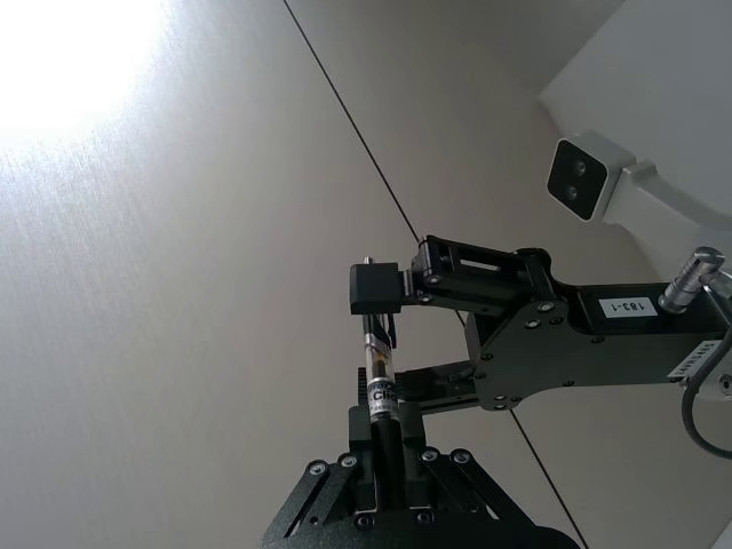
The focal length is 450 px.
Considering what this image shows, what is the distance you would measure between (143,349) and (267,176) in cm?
22.7

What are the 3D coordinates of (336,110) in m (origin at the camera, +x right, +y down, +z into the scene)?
(-0.041, -0.207, 0.593)

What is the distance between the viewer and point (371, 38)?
66.3 cm

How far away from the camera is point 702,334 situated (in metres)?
0.181

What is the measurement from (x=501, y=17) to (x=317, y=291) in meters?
0.613

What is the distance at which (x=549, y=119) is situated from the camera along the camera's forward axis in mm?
743

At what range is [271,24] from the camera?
0.613 meters

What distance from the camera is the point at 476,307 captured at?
16.5cm

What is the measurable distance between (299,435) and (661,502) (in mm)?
454

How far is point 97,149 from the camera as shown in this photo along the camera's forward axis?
0.456 metres

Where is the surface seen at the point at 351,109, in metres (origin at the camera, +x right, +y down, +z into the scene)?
(-0.021, -0.209, 0.592)

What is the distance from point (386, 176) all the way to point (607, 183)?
34.2 centimetres

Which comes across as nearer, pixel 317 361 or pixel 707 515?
pixel 317 361

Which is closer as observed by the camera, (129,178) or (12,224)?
(12,224)

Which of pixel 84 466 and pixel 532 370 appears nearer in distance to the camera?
pixel 532 370

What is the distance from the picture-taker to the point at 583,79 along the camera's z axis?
68.3 cm

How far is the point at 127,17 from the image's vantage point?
1.737 feet

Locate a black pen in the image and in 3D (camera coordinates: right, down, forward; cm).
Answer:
(379, 389), at (0.4, 4.3, 16.0)
